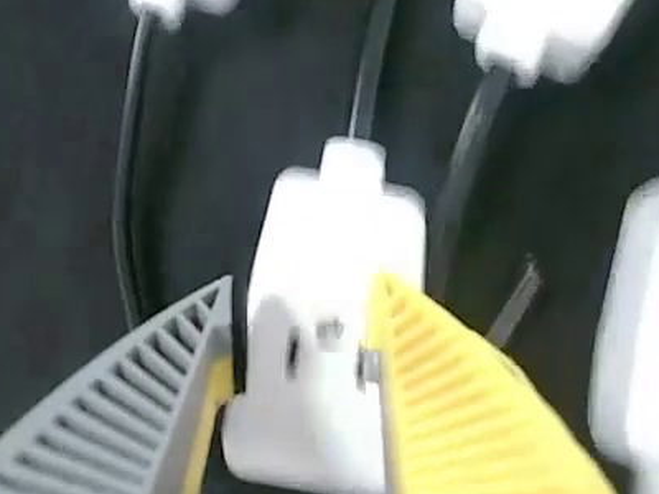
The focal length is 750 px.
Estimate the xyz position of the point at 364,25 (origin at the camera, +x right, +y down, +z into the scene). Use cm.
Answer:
(0.7, -4.5, 15.0)

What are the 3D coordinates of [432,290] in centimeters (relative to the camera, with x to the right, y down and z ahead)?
(1.9, 0.8, 14.2)

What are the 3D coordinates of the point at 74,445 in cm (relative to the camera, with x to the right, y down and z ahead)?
(-3.0, 2.3, 8.8)

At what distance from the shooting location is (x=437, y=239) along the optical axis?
5.62 inches

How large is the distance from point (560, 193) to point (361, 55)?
48mm

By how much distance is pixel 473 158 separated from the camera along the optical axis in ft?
0.47

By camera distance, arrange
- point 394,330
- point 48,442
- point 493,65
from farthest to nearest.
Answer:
point 493,65, point 394,330, point 48,442

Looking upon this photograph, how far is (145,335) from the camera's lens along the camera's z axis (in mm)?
109

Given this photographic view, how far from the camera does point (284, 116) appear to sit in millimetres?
147

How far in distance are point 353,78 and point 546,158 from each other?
0.04 metres

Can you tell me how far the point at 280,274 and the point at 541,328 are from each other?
0.05 meters

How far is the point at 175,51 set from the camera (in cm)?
14.8

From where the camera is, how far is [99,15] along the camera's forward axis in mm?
148

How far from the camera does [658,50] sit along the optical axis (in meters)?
0.15

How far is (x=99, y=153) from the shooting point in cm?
14.5

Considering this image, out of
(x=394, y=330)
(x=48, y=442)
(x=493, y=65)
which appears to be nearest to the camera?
(x=48, y=442)

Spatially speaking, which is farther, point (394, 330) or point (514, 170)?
point (514, 170)

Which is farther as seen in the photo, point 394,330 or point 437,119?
point 437,119

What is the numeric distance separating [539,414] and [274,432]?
0.05m

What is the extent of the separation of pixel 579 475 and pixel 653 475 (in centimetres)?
5.4

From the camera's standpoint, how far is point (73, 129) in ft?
0.47

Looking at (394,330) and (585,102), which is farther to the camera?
(585,102)
